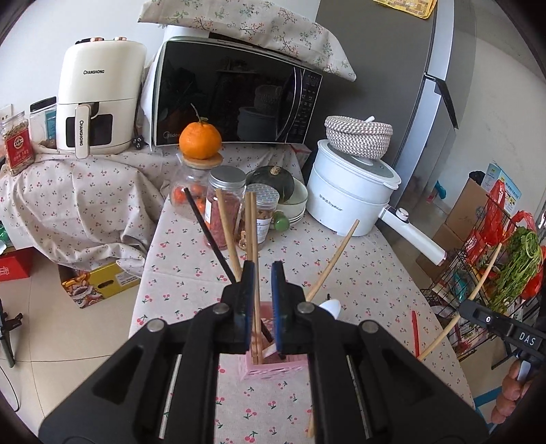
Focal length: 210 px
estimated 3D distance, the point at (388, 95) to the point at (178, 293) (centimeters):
77
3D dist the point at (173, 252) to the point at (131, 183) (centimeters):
21
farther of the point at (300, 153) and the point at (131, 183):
point at (300, 153)
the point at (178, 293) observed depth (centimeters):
29
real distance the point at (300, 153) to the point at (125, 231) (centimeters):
65
